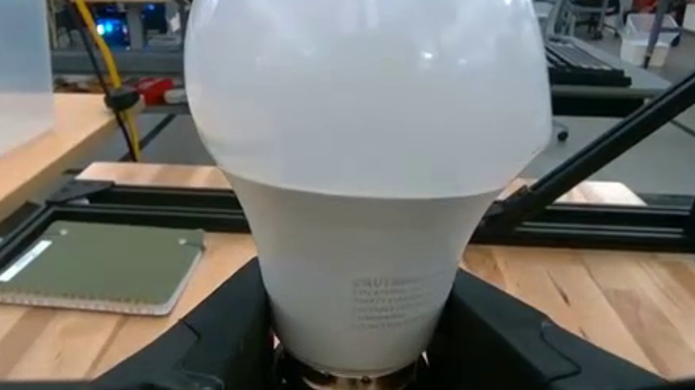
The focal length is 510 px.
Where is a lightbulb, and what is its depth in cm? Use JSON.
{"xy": [365, 110], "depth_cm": 6.0}
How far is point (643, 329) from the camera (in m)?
0.43
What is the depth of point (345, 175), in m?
0.06
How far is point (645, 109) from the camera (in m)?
0.49
